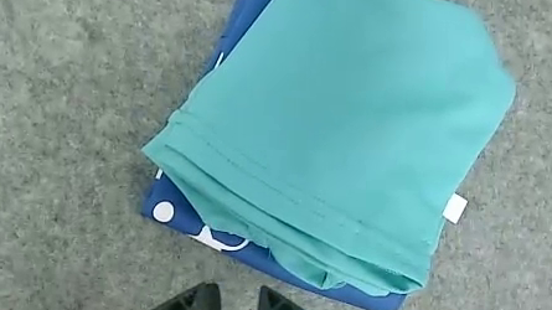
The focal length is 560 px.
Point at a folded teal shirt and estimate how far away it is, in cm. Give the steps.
Position in the image: (346, 149)
Endpoints: (212, 54), (461, 181)
Apparent span = √((461 − 212)² + (181 − 54)²) = 280 px
Real span ≈ 14.2 cm
Depth = focal length × real span / apparent span = 560 × 14.2 / 280 = 28.4 cm
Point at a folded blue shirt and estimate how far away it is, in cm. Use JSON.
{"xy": [182, 208], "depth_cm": 27.4}
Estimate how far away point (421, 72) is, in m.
0.285
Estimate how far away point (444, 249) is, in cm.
34.5
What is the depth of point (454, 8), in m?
0.289
